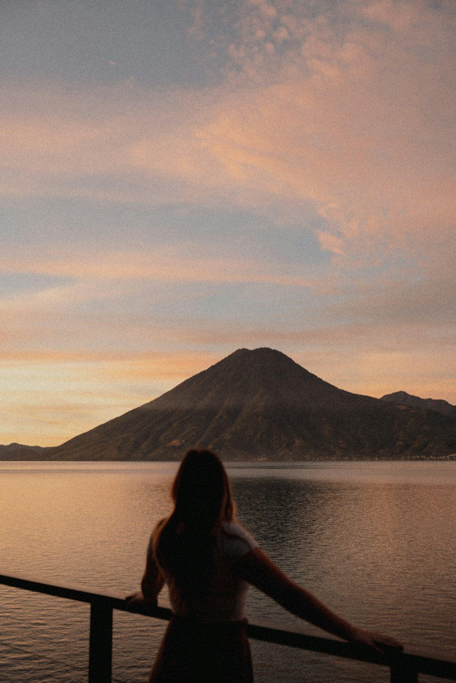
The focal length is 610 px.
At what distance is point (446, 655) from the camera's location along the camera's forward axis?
250 centimetres

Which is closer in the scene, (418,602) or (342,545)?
(418,602)

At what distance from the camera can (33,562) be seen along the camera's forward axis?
34531 mm

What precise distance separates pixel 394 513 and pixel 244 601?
6730 cm

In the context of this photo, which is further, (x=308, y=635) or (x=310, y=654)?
(x=310, y=654)

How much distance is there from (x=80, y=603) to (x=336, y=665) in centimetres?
1081

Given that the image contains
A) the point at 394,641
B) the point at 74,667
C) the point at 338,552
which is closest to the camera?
the point at 394,641

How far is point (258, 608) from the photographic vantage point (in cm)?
2430

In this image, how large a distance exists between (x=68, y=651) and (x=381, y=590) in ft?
51.0

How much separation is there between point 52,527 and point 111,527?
5.10m

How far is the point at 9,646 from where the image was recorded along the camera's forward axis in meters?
17.7

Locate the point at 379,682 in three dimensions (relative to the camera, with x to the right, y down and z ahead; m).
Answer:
(3.90, 8.81, 15.79)

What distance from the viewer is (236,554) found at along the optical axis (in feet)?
8.64

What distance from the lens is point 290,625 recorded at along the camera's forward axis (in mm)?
2953

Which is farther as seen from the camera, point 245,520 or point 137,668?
point 245,520

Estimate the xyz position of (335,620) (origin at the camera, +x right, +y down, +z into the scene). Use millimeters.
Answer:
(451, 1174, 2570)

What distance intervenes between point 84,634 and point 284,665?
6520 mm

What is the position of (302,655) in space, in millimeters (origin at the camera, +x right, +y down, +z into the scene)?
(2209, 9386, 18234)

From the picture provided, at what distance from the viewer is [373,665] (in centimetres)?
1780

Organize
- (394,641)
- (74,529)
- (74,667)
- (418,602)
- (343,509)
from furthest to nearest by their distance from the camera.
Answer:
(343,509)
(74,529)
(418,602)
(74,667)
(394,641)

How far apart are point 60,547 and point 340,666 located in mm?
28535

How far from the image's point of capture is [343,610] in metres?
23.5

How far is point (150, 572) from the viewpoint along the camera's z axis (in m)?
3.19
